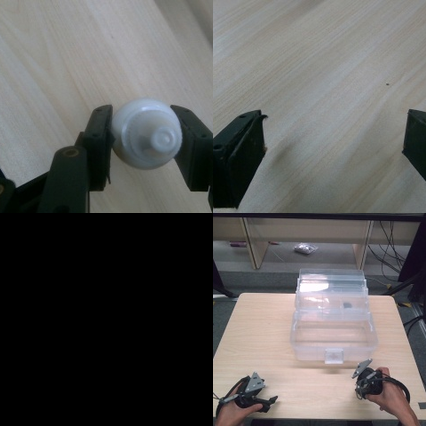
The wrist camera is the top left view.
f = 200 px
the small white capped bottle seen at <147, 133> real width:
3 centimetres.
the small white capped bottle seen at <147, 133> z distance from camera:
7 centimetres.
